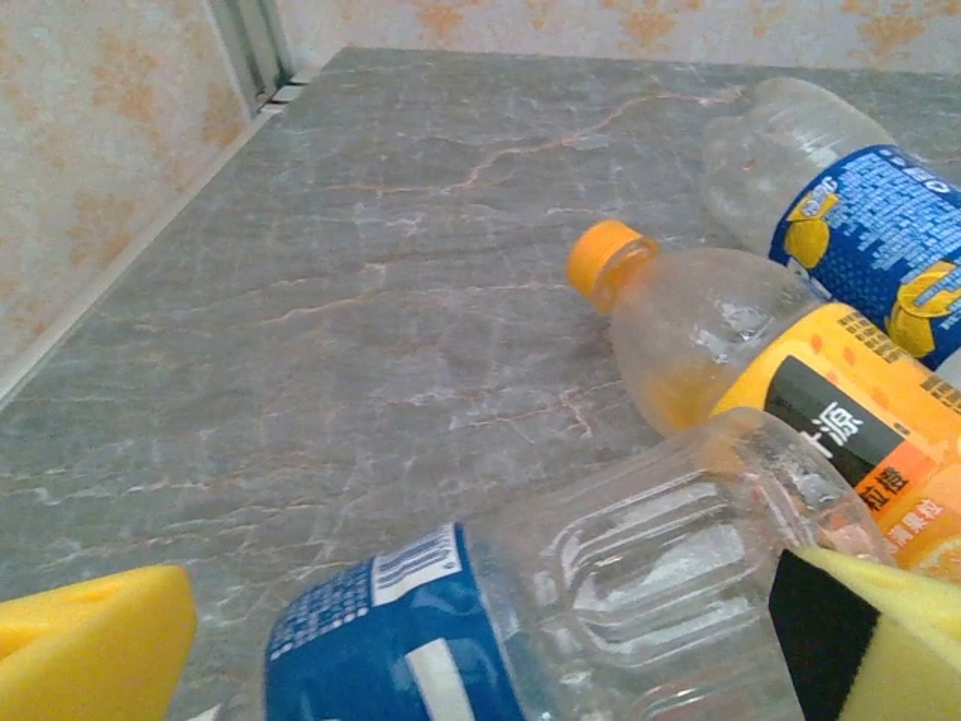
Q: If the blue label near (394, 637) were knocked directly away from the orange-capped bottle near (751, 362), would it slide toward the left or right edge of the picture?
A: Left
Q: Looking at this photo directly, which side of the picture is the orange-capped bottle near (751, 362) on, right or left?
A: Right
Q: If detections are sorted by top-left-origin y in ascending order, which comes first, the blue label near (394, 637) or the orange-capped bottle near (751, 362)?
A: The orange-capped bottle
